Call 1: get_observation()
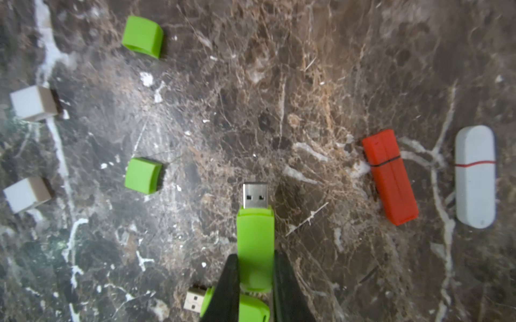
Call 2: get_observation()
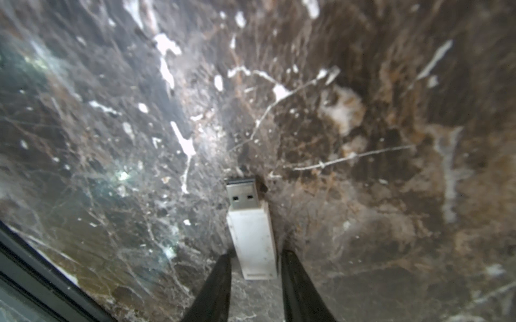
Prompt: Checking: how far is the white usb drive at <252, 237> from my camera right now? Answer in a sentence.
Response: The distance from the camera to the white usb drive at <252, 237> comes out to 80 mm.

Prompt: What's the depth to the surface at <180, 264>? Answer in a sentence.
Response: From where the picture was taken, the surface at <180, 264> is about 106 mm away.

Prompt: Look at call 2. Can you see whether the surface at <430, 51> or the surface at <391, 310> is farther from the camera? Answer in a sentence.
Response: Of the pair the surface at <430, 51> and the surface at <391, 310>, the one farther out is the surface at <391, 310>.

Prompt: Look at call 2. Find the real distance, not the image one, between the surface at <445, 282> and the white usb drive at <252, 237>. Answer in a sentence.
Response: The direct distance between the surface at <445, 282> and the white usb drive at <252, 237> works out to 105 mm.

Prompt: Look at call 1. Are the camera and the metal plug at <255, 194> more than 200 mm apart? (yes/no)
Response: No

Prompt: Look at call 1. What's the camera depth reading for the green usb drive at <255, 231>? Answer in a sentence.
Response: The green usb drive at <255, 231> sits 87 mm from the camera.

